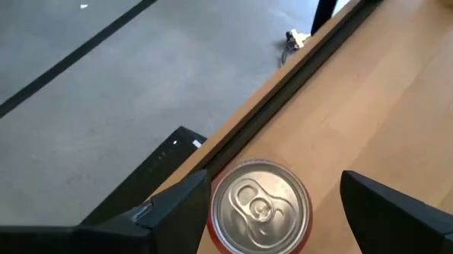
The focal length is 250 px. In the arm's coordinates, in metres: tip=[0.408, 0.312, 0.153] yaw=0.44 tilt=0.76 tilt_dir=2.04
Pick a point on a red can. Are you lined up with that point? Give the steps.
Red can: at (259, 211)
Spot straight below the gripper: (266, 194)
Offset right in the picture: about -0.004 m
Offset up in the picture: about -0.009 m
Picture right, in the arm's axes = (cos(yaw), sin(yaw)) = (cos(0.44), sin(0.44)) = (0.905, 0.426)
Picture up, in the arm's axes = (-sin(yaw), cos(yaw)) = (-0.426, 0.905)
Move = offset right * picture right + offset up * picture up = -0.004 * (0.905, 0.426) + (-0.009) * (-0.426, 0.905) = (0.000, -0.010) m
New position = tip + move = (0.408, 0.312) + (0.000, -0.010) = (0.408, 0.302) m
Distance to move = sqrt(0.000^2 + (-0.010)^2) = 0.010 m
Lined up (within 0.02 m)? 0.010 < 0.02, so yes
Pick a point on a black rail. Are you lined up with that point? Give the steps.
Black rail: at (305, 68)
Spot straight below the gripper: (266, 194)
Offset right in the picture: about 0.055 m
Offset up in the picture: about 0.165 m
Picture right, in the arm's axes = (cos(yaw), sin(yaw)) = (cos(0.44), sin(0.44)) = (0.905, 0.426)
Picture up, in the arm's axes = (-sin(yaw), cos(yaw)) = (-0.426, 0.905)
Move = offset right * picture right + offset up * picture up = 0.055 * (0.905, 0.426) + 0.165 * (-0.426, 0.905) = (-0.021, 0.173) m
New position = tip + move = (0.408, 0.312) + (-0.021, 0.173) = (0.387, 0.485) m
Distance to move = sqrt((-0.021)^2 + 0.173^2) = 0.174 m
Lined up (within 0.02 m)? 0.174 >= 0.02, so no
